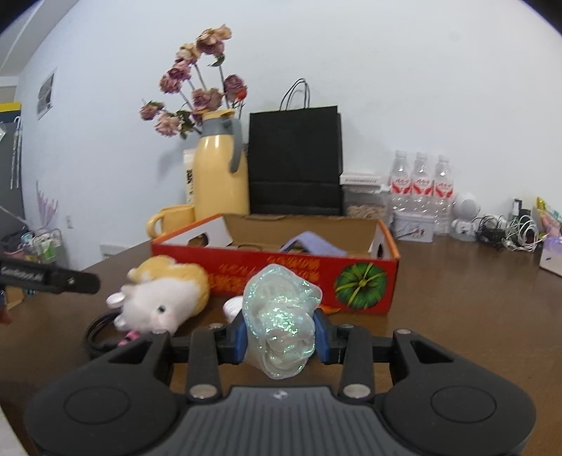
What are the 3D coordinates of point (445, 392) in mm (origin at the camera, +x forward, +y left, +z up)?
(48, -40, -34)

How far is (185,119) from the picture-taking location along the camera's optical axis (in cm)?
68.3

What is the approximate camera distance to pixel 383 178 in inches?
27.06

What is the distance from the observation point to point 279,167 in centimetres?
66.6

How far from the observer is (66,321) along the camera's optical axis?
0.26 m

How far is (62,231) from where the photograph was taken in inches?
51.86

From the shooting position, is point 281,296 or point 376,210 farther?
point 376,210

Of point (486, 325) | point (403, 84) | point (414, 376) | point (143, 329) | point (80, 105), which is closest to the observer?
point (414, 376)

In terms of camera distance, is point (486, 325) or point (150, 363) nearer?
point (150, 363)

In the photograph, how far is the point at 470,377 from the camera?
0.166 ft

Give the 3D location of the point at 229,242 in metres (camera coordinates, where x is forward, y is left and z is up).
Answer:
(0.553, 0.110, 0.021)

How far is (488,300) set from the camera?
0.29 metres

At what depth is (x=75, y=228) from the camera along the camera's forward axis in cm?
124.4

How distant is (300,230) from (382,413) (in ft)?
1.55

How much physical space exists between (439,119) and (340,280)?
2.081 ft

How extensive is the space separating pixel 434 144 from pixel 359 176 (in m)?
0.29

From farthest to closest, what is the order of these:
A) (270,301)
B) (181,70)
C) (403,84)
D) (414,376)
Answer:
(403,84) > (181,70) > (270,301) > (414,376)

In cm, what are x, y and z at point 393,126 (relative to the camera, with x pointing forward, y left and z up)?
(62.8, -31.6, 35.8)

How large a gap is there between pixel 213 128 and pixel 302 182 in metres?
0.26

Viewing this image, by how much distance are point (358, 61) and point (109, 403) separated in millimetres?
853

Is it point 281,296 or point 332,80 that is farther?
point 332,80

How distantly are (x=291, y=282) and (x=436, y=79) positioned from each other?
2.582 feet

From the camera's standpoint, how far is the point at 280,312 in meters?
0.13
